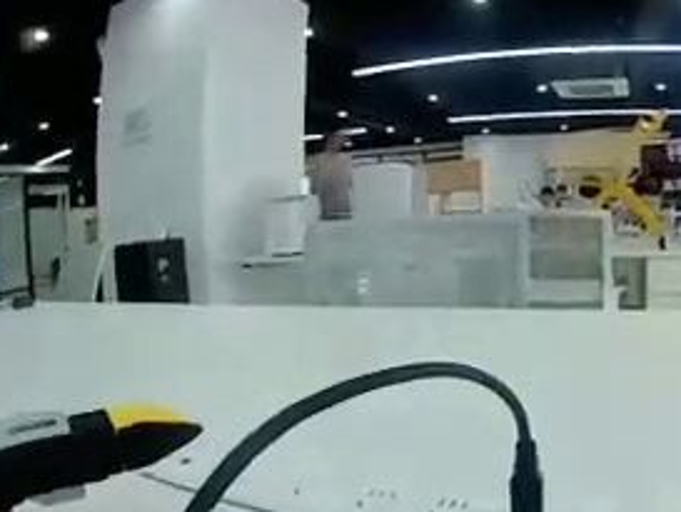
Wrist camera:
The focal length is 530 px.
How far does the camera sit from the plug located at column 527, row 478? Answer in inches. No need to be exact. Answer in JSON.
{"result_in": 9}
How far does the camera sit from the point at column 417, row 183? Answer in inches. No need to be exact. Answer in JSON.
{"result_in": 97}
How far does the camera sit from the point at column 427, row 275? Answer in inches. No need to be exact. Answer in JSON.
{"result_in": 38}
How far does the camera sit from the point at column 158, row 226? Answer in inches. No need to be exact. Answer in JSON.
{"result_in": 120}
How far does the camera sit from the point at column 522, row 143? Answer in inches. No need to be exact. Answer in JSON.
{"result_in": 206}
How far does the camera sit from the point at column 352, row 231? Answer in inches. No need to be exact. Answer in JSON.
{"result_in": 41}
